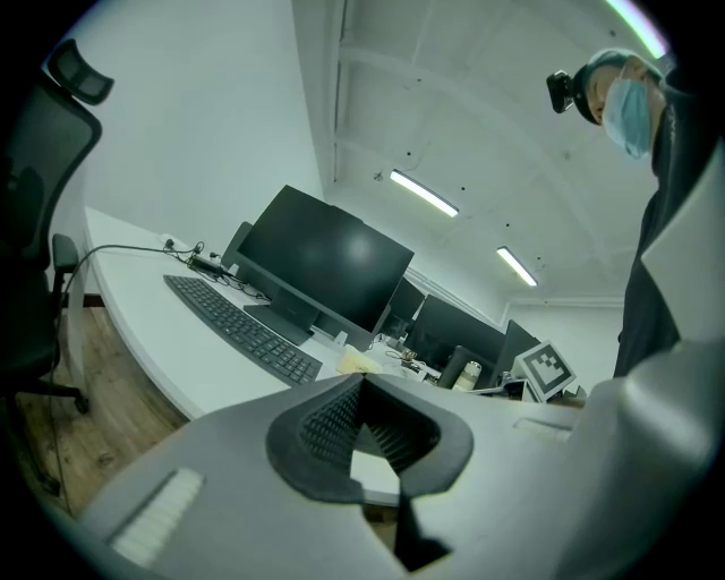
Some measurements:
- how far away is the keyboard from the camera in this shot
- about 0.30 m
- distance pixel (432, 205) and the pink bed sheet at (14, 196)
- no pink bed sheet in this image
